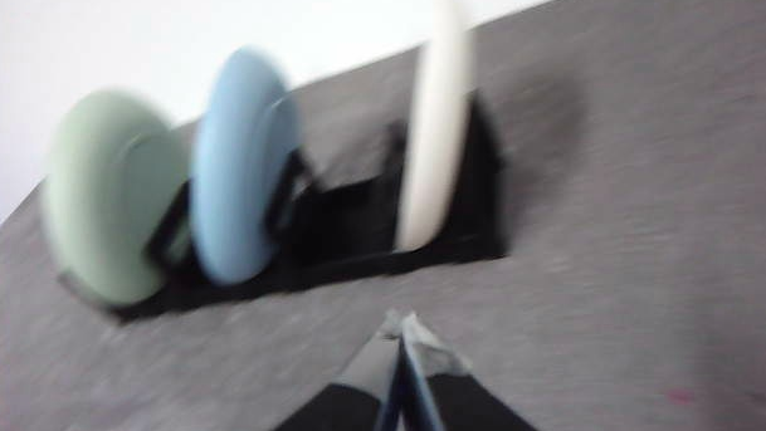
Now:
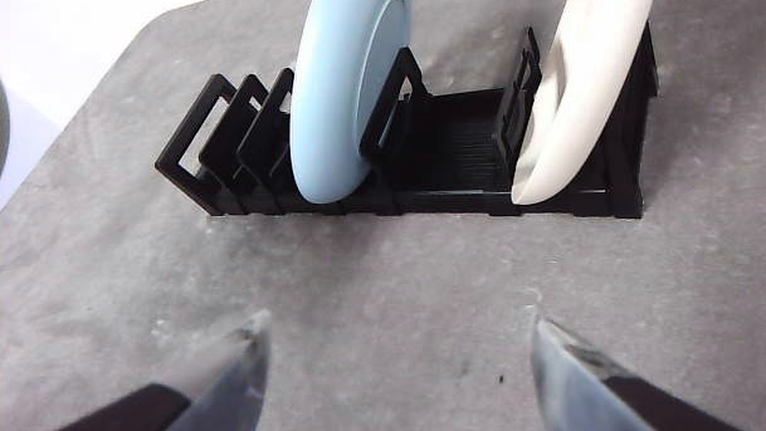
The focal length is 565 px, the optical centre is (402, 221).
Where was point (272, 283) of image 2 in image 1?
[184, 373]
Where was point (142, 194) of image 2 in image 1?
[45, 319]
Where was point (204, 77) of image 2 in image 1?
hidden
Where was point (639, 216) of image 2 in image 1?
[504, 256]
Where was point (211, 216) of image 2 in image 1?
[120, 325]
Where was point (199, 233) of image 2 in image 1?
[107, 342]
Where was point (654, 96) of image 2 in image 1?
[503, 168]
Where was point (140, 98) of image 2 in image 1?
[43, 234]
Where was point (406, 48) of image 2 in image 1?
[295, 151]
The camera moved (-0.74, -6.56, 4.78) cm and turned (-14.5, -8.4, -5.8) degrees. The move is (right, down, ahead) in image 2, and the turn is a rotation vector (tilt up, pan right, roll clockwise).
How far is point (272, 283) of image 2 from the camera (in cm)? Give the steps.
Same point in image 1: (184, 373)
Lens distortion: small
With the camera's turn undone = (184, 373) rotated by (14.5, 8.4, 5.8) degrees = (274, 206)
Shift in y = 206 - 283 = -77 px
Pixels from centre = 206 - 221 = -15 px
Depth = (focal length * move down - pixels from centre * move ahead) / shift = (565 * (-6.56) - (-15) * 4.78) / (-77) = (-3706.4 - (-71.7)) / (-77) = -3634.7 / (-77) = 47.2 cm
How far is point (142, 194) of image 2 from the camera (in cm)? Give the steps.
Same point in image 1: (45, 319)
Lens distortion: small
With the camera's turn undone = (45, 319) rotated by (14.5, 8.4, 5.8) degrees = (153, 143)
Shift in y = 143 - 194 = -51 px
Pixels from centre = 143 - 221 = -78 px
Depth = (focal length * move down - pixels from centre * move ahead) / shift = (565 * (-6.56) - (-78) * 4.78) / (-51) = (-3706.4 - (-372.84)) / (-51) = -3333.56 / (-51) = 65.4 cm
